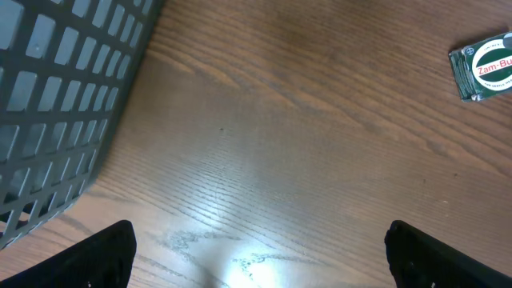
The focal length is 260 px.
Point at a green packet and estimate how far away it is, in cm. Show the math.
Location: (481, 61)
Opposite edges: (479, 42), (495, 95)
Apparent size = √((495 − 479)² + (95 − 42)²) = 55 px
Real size ≈ 6.1 cm
Depth = focal length × real size / apparent size = 260 × 6.1 / 55 = 28.8 cm
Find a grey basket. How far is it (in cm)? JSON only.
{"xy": [74, 41], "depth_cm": 18.2}
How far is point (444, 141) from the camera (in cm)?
31.7
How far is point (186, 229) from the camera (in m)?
0.34
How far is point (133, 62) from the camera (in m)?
0.29
